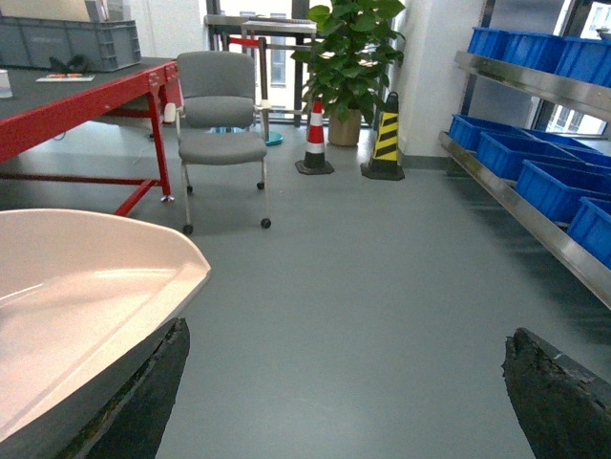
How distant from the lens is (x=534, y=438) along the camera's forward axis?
0.301 feet

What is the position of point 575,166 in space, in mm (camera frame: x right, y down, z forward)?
(1483, -399, 2142)

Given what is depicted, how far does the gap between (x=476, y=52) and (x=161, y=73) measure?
2.00m

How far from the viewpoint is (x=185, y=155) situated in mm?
2009

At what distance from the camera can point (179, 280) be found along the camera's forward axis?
0.27 m

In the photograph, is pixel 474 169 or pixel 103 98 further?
pixel 474 169

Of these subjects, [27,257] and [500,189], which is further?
[500,189]

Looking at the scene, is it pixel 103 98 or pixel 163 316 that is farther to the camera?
pixel 103 98

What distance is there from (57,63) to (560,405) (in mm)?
2286

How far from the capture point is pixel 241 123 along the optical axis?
7.567 ft

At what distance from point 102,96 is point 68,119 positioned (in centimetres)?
28.4

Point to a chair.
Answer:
(221, 115)

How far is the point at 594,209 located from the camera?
1.54m

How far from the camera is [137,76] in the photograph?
1.96 meters

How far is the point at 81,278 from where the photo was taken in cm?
28.2

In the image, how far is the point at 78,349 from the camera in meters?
0.23

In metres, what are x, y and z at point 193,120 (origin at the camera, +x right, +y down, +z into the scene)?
(-0.703, -0.690, 2.236)

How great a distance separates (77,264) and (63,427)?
0.26m
